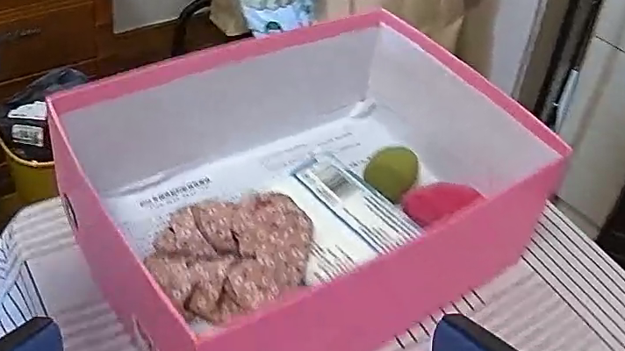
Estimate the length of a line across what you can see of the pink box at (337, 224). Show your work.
Actual span ≈ 23.0 cm
Edges: (240, 43), (397, 335)
Apparent span = √((397 - 240)² + (335 - 43)²) = 332 px
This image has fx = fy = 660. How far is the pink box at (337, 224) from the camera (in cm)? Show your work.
Depth = focal length × actual span / apparent span = 660 × 23.0 / 332 = 45.7 cm
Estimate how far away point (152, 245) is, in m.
0.45
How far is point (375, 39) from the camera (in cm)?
53.1
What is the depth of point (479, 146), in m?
0.47
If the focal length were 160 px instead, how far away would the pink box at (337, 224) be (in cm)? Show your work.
Depth = focal length × actual span / apparent span = 160 × 23.0 / 332 = 11.1 cm
